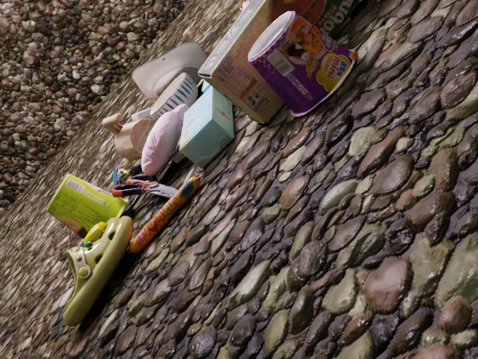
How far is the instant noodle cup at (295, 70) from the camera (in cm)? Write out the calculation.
Opposite edges: (269, 25), (335, 92)
Real size parallel to the image plane ≈ 12.0 cm
Apparent size = √((335 - 269)² + (92 - 25)²) = 94 px
Focal length ≈ 670 px
Depth = focal length × real size / apparent size = 670 × 12.0 / 94 = 85.5 cm
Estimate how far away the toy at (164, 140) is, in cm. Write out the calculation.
Opposite edges: (178, 105), (149, 175)
Real size parallel to the image plane ≈ 13.7 cm
Apparent size = √((178 - 149)² + (175 - 105)²) = 76 px
Depth = focal length × real size / apparent size = 670 × 13.7 / 76 = 120.8 cm
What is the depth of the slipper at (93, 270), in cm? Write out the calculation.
Opposite edges: (129, 216), (63, 321)
Real size parallel to the image plane ≈ 19.0 cm
Apparent size = √((129 - 63)² + (321 - 216)²) = 124 px
Depth = focal length × real size / apparent size = 670 × 19.0 / 124 = 102.7 cm
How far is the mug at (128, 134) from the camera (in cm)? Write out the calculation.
Opposite edges: (101, 122), (154, 122)
Real size parallel to the image plane ≈ 11.2 cm
Apparent size = 154 - 101 = 53 px
Depth = focal length × real size / apparent size = 670 × 11.2 / 53 = 141.6 cm
